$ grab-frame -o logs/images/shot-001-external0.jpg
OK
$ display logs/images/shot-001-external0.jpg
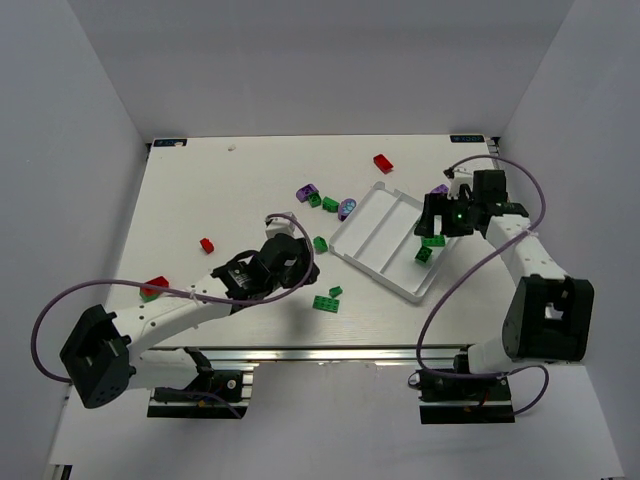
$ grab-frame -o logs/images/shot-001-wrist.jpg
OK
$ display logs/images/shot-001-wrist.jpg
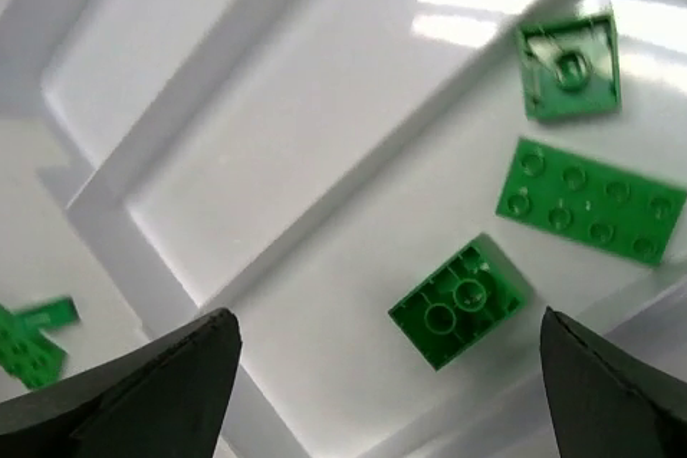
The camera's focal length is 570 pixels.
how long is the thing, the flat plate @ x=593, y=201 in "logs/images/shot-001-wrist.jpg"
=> 62 mm
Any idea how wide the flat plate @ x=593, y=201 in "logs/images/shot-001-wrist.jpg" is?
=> 30 mm
